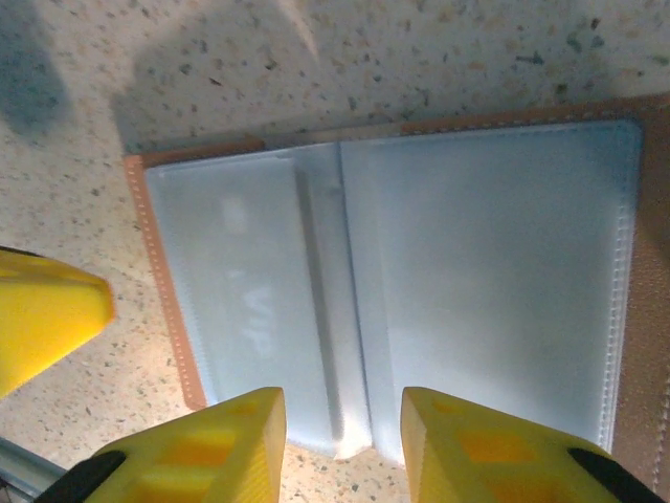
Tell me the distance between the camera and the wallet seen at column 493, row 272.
10.4 cm
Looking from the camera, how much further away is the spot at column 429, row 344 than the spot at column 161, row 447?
5.4 cm
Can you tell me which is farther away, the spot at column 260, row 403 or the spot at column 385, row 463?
the spot at column 385, row 463
